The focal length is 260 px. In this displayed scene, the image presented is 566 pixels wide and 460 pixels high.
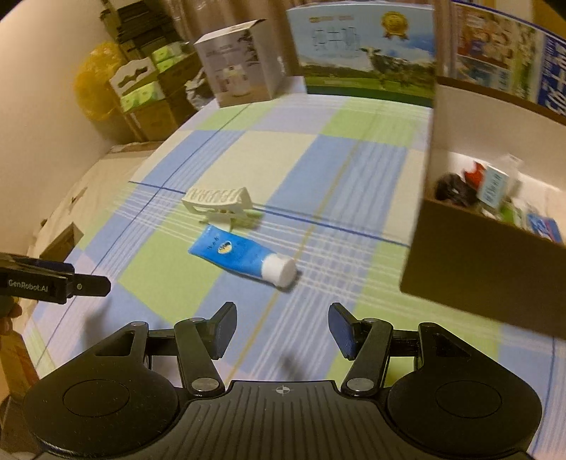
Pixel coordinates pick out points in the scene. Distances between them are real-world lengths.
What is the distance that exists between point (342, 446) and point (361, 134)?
0.419 m

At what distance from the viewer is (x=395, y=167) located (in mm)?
321

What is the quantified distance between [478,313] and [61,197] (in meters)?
1.899

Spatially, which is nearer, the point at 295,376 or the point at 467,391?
the point at 467,391

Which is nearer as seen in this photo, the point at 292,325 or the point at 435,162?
the point at 292,325

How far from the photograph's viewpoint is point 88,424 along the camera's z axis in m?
0.035

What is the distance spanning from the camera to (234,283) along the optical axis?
273 millimetres

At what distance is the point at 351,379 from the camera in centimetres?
6.0

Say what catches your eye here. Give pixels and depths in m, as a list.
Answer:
- white product box (241,67): 0.466 m
- yellow bag (96,81): 0.976 m
- cream plastic clip (221,205): 0.293 m
- brown cardboard box (485,269): 0.143 m
- white cap (279,270): 0.238 m

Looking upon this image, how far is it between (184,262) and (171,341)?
0.783 ft

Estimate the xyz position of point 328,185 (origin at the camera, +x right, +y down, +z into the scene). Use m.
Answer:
(0.059, -0.076, 0.327)

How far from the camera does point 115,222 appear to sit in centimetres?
40.0

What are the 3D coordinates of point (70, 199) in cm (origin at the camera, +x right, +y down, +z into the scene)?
(-125.8, -27.6, 118.3)

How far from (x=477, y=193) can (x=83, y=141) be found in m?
1.859

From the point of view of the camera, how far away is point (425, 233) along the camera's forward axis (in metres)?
0.153

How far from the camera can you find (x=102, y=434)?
0.109 ft

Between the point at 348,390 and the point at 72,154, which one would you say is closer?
the point at 348,390

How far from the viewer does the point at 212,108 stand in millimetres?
579
